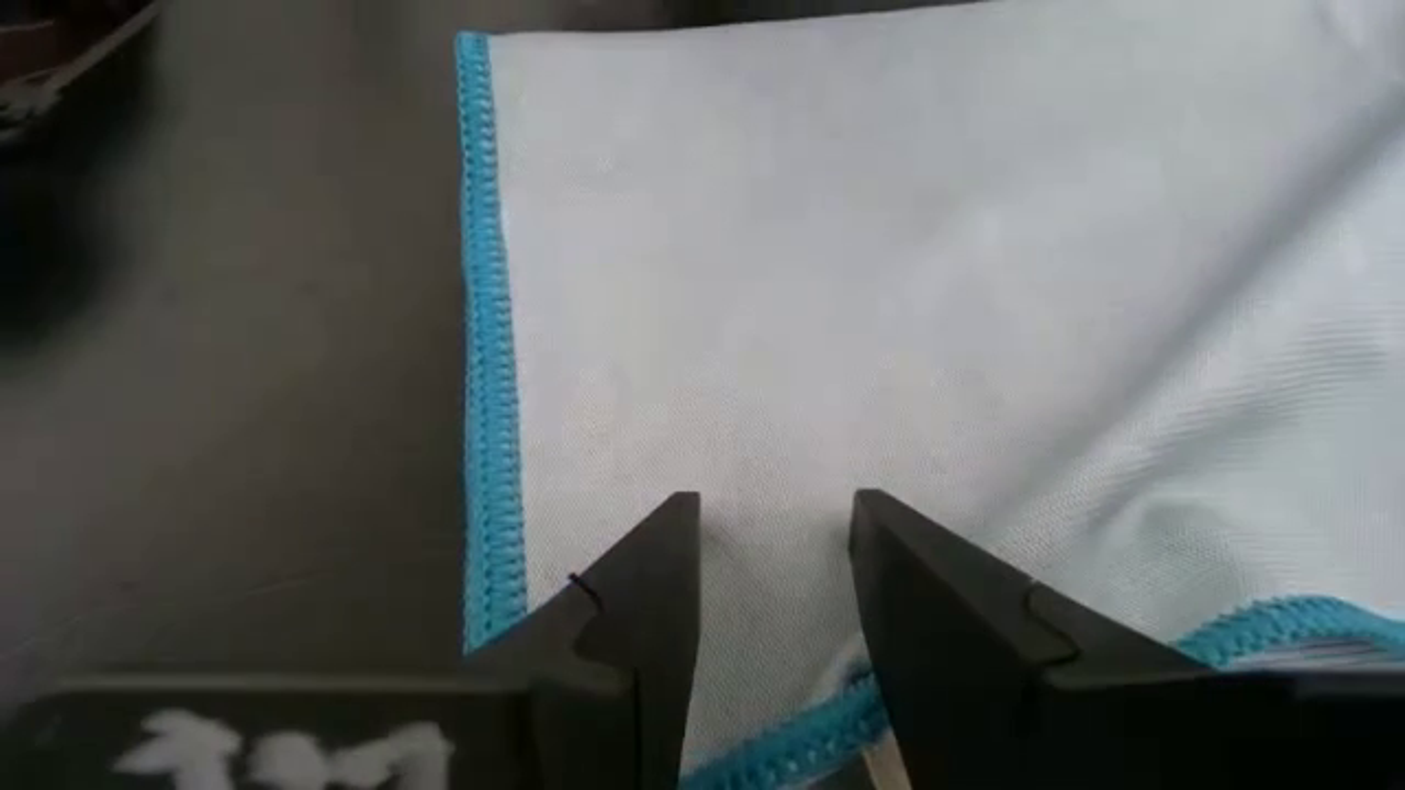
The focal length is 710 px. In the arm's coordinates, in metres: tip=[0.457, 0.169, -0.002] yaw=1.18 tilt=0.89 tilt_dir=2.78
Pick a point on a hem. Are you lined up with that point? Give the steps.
Hem: at (488, 330)
Going straight down, the gripper lands at: (768, 530)
Gap right in the picture: about -0.049 m
Gap up in the picture: about 0.034 m
Picture right, in the arm's axes = (cos(yaw), sin(yaw)) = (cos(1.18), sin(1.18)) = (0.381, 0.925)
Picture up, in the arm's axes = (-sin(yaw), cos(yaw)) = (-0.925, 0.381)
Move = gap right * picture right + gap up * picture up = -0.049 * (0.381, 0.925) + 0.034 * (-0.925, 0.381) = (-0.050, -0.032) m
New position = tip + move = (0.457, 0.169) + (-0.050, -0.032) = (0.407, 0.137) m
Distance to move = sqrt((-0.050)^2 + (-0.032)^2) = 0.059 m
Lined up (within 0.02 m)? 0.059 >= 0.02, so no
